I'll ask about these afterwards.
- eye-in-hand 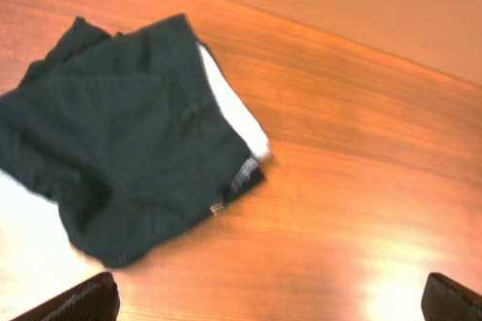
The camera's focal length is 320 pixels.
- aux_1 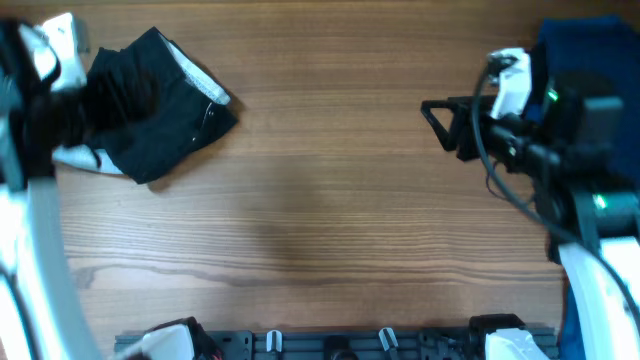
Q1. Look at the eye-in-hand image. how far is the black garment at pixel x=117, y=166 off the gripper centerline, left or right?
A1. To be in line with the black garment at pixel x=117, y=166, the fingertips should slide 17.9 centimeters to the left.

